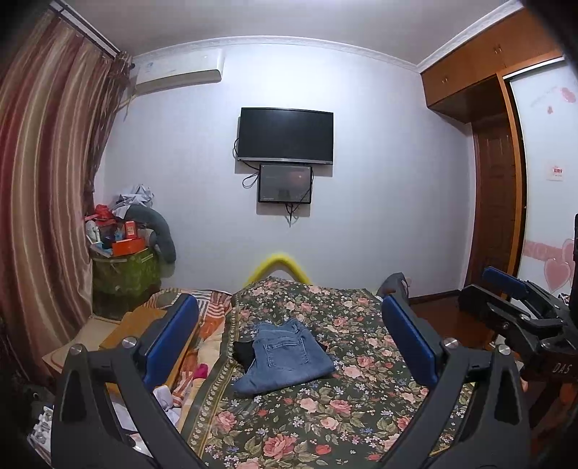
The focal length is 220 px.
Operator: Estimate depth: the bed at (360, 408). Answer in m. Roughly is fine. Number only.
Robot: 0.3
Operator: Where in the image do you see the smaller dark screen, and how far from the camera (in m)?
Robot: (284, 183), 1.6 m
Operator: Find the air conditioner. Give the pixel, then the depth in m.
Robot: (176, 74), 1.3 m
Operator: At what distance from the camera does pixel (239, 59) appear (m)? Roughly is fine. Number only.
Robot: 1.5
